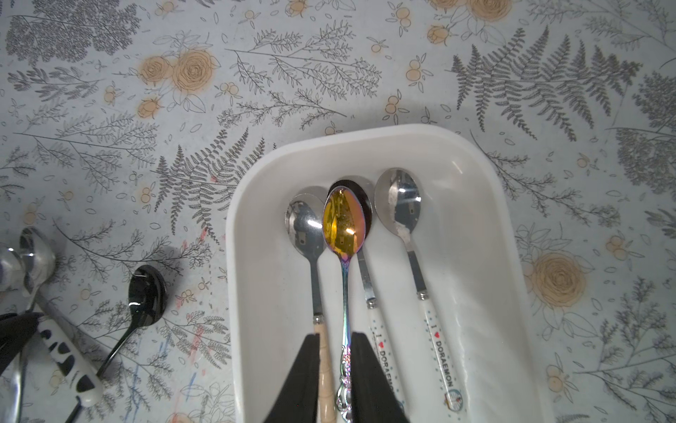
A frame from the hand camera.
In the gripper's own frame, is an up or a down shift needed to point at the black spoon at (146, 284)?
down
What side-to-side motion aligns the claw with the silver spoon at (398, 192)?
right: 5 centimeters
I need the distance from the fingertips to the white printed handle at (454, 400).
14 centimeters
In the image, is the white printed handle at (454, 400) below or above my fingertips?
below
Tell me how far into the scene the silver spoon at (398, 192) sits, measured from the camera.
18 centimeters
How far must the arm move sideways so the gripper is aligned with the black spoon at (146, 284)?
left: 15 centimeters
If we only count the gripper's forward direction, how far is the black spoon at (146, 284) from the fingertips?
8 centimeters
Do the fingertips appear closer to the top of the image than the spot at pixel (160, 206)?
no
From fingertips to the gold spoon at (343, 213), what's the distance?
10 centimeters
